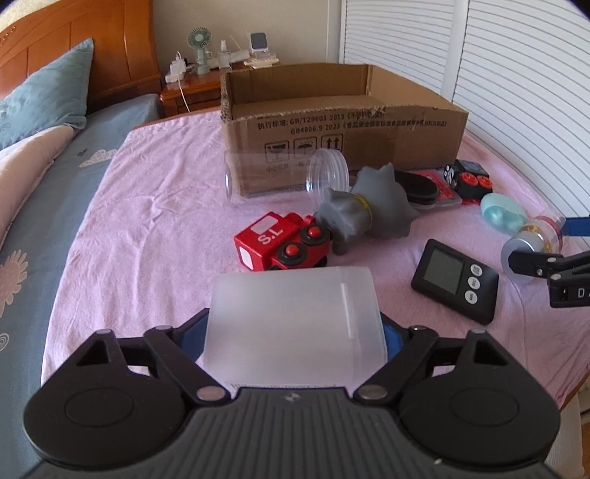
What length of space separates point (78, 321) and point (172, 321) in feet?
0.293

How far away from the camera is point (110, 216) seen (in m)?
0.242

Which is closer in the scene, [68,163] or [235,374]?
[235,374]

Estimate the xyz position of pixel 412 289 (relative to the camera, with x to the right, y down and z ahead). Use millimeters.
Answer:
(86, 30, 179)

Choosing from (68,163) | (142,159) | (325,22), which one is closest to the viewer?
(142,159)

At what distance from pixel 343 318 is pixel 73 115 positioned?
39.97 inches

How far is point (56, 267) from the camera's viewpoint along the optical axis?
300 mm

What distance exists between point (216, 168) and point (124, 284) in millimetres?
160

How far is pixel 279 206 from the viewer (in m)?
0.240

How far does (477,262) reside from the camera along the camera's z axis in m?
0.181

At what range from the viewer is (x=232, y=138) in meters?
0.200

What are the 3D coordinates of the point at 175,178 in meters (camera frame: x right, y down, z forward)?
(-0.128, -0.076, 0.278)

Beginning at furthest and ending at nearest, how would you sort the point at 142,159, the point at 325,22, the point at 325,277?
the point at 325,22 > the point at 142,159 > the point at 325,277

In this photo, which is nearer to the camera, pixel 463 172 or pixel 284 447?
pixel 284 447

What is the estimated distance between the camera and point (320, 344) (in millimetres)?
111

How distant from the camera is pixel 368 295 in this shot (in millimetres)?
121

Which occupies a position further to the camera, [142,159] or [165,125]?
[165,125]

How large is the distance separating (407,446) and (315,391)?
0.027 m

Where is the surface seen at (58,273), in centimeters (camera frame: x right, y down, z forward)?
(-34.0, 3.8, 29.3)

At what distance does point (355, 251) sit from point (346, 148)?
9.6cm

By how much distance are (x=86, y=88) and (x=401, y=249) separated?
1.111 meters

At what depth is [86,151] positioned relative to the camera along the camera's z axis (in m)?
0.554

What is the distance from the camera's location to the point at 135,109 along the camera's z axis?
0.723 metres
